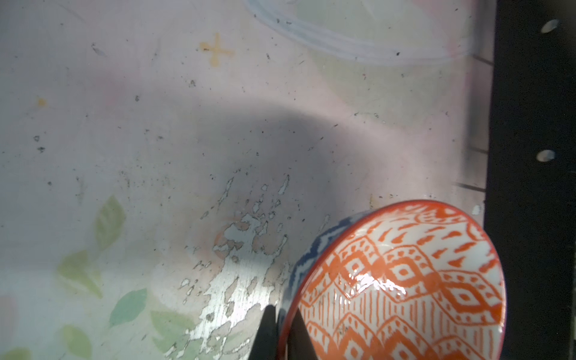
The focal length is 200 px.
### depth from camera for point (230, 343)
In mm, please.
Looks like 148 mm.

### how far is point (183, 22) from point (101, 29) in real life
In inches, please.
Roughly 2.0 in in a straight line.

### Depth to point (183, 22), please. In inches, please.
About 5.6 in.

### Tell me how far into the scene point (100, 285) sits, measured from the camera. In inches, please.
That's 5.1 in.

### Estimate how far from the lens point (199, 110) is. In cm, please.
The depth is 14.5 cm.

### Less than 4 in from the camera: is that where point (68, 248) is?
no

